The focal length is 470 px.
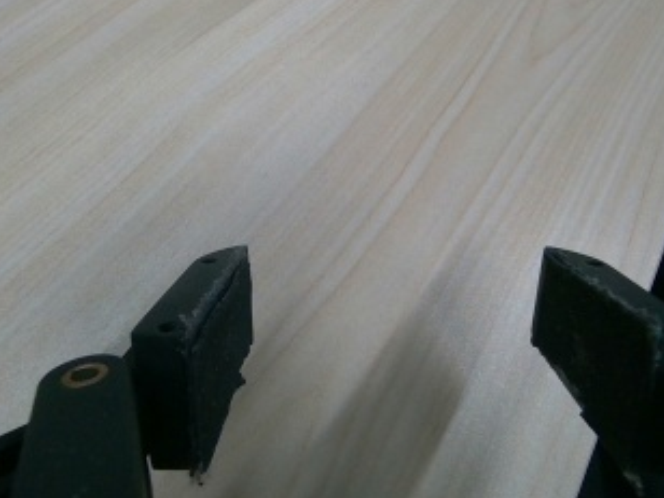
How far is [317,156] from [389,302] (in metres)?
0.05

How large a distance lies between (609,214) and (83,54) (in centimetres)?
17.5

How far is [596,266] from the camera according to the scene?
83mm

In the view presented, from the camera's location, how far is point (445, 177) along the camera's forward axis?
148mm

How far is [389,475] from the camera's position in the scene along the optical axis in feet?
0.37

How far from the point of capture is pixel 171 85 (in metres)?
0.15

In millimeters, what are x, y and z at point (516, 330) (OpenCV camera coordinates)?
(53, 23, 131)

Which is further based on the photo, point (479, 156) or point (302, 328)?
point (479, 156)

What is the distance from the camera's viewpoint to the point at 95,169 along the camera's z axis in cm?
13.3

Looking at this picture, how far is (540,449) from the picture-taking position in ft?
0.39

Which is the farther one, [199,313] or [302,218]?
[302,218]

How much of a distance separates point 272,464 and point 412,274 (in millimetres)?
62

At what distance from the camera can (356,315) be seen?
0.13 m

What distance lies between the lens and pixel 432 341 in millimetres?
127

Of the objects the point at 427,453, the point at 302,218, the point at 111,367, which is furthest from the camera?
the point at 302,218

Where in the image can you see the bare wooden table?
(220,130)

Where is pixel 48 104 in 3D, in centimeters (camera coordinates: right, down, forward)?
(-8.2, -4.2, 13.9)

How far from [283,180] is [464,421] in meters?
0.08
